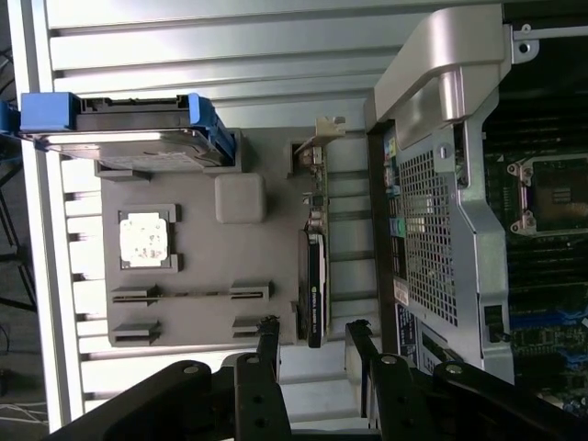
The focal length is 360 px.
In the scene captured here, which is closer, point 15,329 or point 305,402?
point 305,402

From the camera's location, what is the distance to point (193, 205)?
0.348m

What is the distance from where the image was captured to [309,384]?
359 mm

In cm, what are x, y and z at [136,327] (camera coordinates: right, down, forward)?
(-14.7, 9.6, 33.7)

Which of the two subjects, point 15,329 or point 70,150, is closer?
point 70,150

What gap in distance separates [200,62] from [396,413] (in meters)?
0.358

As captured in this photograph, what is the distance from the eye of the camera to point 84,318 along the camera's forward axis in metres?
0.358

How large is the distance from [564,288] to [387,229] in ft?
0.588

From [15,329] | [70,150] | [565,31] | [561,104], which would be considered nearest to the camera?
[565,31]

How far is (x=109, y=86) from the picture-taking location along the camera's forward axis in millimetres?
354

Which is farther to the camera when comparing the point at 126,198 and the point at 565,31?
the point at 126,198

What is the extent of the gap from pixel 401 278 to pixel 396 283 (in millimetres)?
14

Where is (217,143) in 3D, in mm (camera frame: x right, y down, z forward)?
(-52, -56, 250)

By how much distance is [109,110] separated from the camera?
198mm

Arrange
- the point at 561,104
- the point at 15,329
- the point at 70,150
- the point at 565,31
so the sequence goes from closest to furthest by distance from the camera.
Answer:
the point at 565,31 → the point at 70,150 → the point at 561,104 → the point at 15,329

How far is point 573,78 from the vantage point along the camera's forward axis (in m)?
0.277

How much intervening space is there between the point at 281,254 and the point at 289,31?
0.714 feet

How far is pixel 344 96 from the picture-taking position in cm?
35.5

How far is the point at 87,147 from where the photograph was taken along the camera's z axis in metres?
0.216

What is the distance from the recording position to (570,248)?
34.0 centimetres

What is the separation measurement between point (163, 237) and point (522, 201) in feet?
1.107

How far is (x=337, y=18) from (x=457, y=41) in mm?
201

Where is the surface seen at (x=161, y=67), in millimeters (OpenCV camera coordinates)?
(-130, -155, 353)
